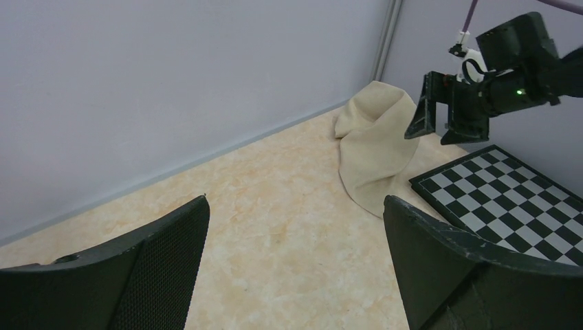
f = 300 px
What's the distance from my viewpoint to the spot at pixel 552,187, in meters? Somewhere near 0.657 m.
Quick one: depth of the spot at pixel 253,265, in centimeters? The depth is 49.3 cm.
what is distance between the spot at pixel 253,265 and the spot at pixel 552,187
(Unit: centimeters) roughly 67.5 cm
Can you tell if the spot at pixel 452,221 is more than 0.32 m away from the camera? Yep
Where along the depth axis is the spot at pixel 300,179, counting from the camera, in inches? About 25.6 in from the camera.
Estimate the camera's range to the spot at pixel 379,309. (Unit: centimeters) Around 45.4 cm.
